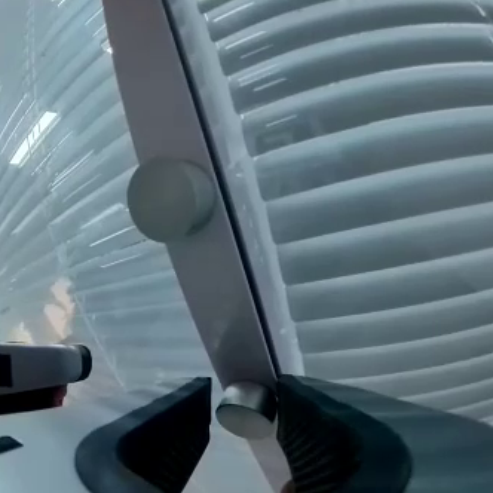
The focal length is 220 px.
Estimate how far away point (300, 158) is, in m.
0.082
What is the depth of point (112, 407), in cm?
21.7
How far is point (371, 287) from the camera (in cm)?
8.9
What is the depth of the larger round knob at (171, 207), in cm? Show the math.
Real span ≈ 2.9 cm
Edges: (171, 159), (171, 242)
Span in pixels = 242 − 159 = 83 px
Depth = focal length × real span / span in pixels = 220 × 2.9 / 83 = 7.7 cm
